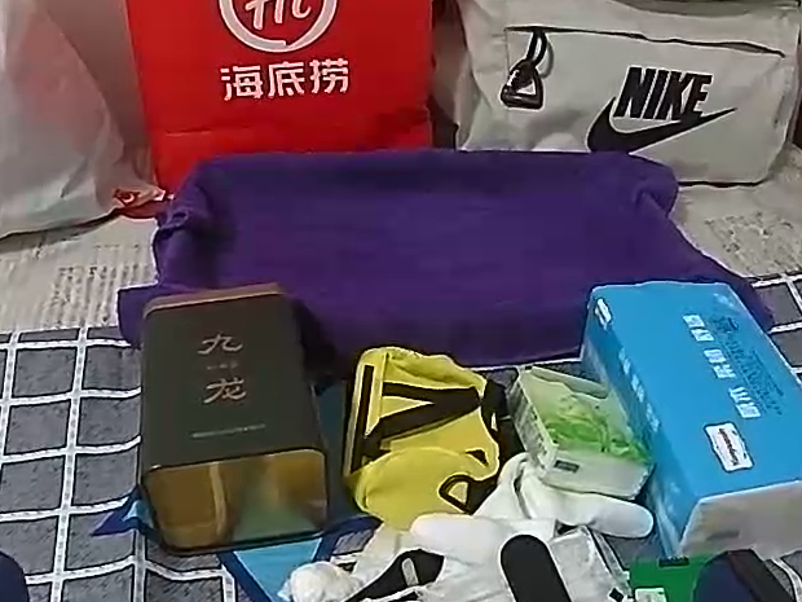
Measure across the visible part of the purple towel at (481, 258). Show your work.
Real size: about 35.1 cm
Edges: (155, 258), (708, 258)
Apparent size = 708 - 155 = 553 px
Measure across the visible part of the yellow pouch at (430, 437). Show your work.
Real size: about 7.4 cm
Edges: (347, 437), (498, 437)
Apparent size = 498 - 347 = 151 px
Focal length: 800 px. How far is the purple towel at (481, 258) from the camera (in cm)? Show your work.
Distance from the camera = focal length * real size / apparent size = 800 * 35.1 / 553 = 50.8 cm
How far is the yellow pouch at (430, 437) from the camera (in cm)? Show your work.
Distance from the camera = focal length * real size / apparent size = 800 * 7.4 / 151 = 39.2 cm
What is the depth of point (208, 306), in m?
0.40
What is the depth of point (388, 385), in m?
0.42
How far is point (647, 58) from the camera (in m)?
0.59
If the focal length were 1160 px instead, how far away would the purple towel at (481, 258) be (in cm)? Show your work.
Distance from the camera = focal length * real size / apparent size = 1160 * 35.1 / 553 = 73.6 cm
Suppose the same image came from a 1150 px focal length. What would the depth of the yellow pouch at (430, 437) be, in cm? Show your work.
Distance from the camera = focal length * real size / apparent size = 1150 * 7.4 / 151 = 56.4 cm
